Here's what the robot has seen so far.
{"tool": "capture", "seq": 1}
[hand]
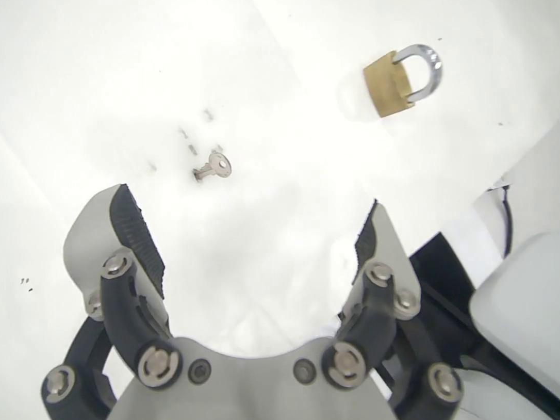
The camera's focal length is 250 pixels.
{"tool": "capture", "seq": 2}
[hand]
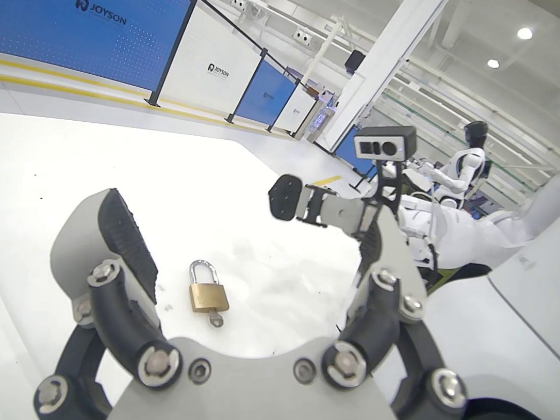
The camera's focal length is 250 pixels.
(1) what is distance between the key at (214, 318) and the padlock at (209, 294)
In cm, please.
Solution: Just about 3.1cm.
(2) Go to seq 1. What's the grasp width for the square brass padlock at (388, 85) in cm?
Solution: Something like 5.8cm.
